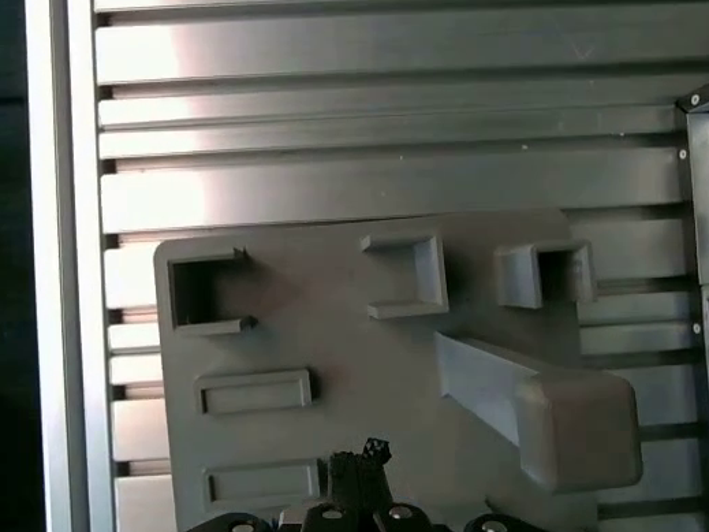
* **sensor-to-spot at [201, 112] distance (inches):** 11.1
* **farthest of the spot at [8, 317] and the spot at [299, 498]:** spot at [8, 317]
* **the spot at [217, 447] observed depth (inches):** 10.7
* **camera-to-spot at [369, 28] distance (inches):** 11.4
